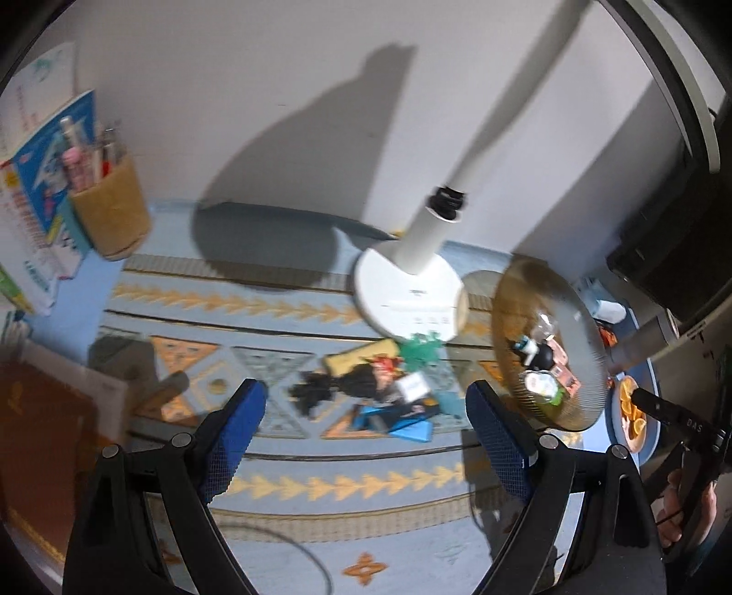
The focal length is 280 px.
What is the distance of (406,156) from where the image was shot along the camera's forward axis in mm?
298

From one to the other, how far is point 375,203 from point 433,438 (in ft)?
0.985

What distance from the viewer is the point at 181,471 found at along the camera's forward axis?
0.054 metres

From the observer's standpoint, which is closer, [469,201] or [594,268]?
[469,201]

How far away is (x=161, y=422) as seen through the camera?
20.2 cm

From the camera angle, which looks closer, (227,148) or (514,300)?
(227,148)

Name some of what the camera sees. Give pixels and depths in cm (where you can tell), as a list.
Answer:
- brown notebook (37,435)
- plate (590,348): 36.3 cm
- pen holder (110,215)
- blue box (414,432): 26.1 cm

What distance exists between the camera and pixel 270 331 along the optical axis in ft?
0.939

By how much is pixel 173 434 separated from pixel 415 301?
30.7 cm

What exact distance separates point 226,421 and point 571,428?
386 millimetres

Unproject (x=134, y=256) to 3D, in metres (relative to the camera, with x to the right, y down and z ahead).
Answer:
(-0.296, -0.063, 0.272)

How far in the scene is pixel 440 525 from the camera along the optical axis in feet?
0.728

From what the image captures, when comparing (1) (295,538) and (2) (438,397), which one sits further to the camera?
(2) (438,397)

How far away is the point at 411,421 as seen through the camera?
0.252 metres

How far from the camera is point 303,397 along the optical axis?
26.1 cm

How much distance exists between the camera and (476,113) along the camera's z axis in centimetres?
24.1

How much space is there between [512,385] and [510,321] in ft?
0.492

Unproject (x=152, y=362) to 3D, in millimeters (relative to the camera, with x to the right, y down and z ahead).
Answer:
(-217, 59, 227)
